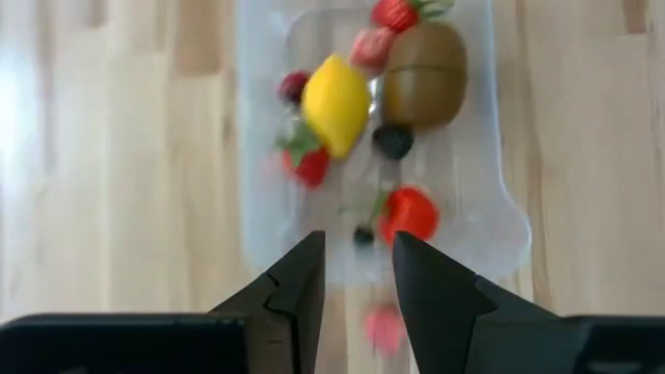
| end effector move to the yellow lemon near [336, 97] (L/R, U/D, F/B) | Left 1 cm, then up 4 cm, then forward 12 cm. |
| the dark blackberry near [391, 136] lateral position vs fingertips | Right 3 cm. |
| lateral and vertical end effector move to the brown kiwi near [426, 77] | Right 4 cm, then up 5 cm. |
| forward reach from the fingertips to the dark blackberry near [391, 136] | 13 cm. |
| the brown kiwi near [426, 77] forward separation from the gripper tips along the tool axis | 10 cm. |
